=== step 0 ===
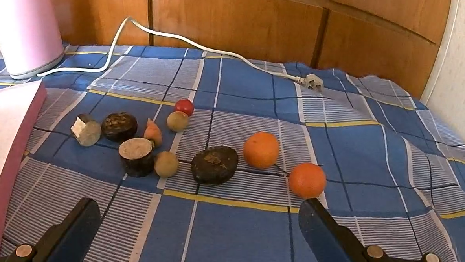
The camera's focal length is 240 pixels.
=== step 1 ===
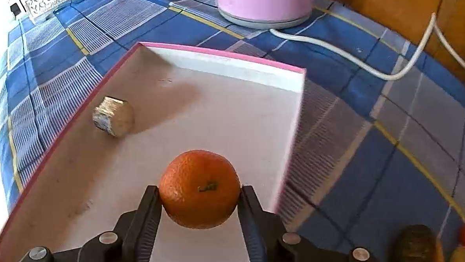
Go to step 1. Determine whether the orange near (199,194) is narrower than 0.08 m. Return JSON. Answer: {"result": true}
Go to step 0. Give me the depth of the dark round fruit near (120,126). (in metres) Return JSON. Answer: {"result_m": 0.275}
